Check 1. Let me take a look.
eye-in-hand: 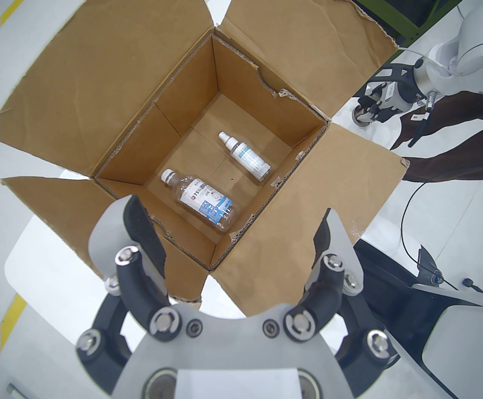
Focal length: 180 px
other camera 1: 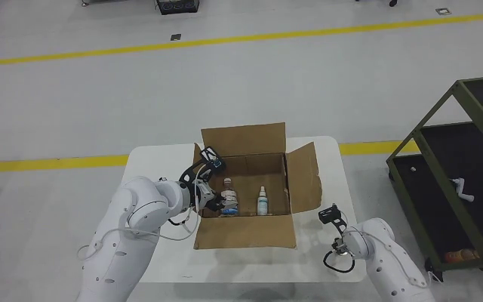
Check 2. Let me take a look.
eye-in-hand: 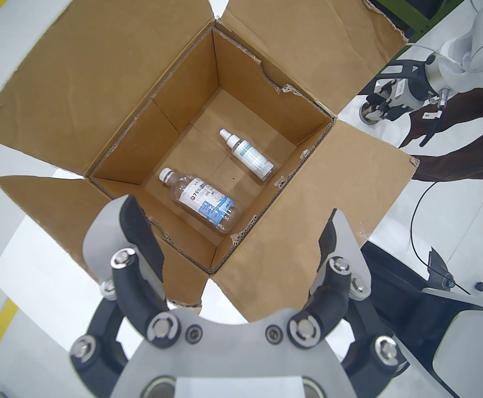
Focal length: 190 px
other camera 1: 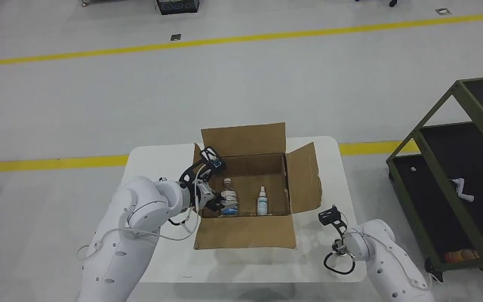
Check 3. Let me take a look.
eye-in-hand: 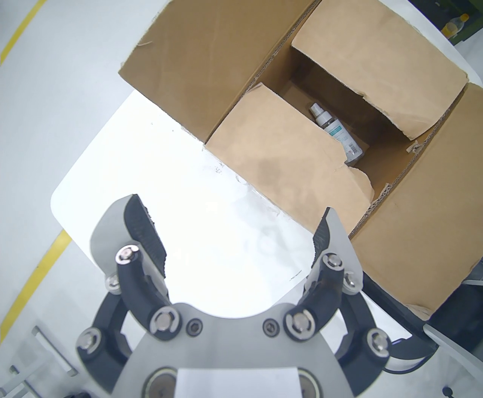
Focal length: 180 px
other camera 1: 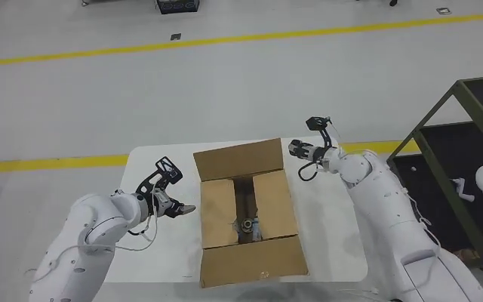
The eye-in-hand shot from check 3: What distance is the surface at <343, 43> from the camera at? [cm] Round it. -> ~22 cm
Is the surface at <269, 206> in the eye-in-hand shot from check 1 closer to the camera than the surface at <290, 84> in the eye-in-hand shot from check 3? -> yes
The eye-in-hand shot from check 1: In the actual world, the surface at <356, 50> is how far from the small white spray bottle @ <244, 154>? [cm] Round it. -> ~24 cm
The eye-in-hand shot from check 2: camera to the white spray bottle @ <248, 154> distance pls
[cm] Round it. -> ~39 cm
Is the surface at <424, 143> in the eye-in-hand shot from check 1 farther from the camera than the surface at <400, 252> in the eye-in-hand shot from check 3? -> yes
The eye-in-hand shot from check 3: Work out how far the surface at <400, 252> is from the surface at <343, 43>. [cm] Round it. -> ~28 cm
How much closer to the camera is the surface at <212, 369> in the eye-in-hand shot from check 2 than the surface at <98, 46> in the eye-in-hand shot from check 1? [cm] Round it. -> 14 cm
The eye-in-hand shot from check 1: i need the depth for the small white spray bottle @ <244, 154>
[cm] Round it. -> ~39 cm
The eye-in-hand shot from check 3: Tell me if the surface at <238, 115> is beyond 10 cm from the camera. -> yes
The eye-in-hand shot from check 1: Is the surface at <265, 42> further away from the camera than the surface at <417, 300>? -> no
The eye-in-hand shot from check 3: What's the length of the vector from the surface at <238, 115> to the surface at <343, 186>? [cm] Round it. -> ~17 cm
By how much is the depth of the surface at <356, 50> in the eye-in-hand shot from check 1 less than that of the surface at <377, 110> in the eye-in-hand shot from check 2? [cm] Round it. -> 18 cm
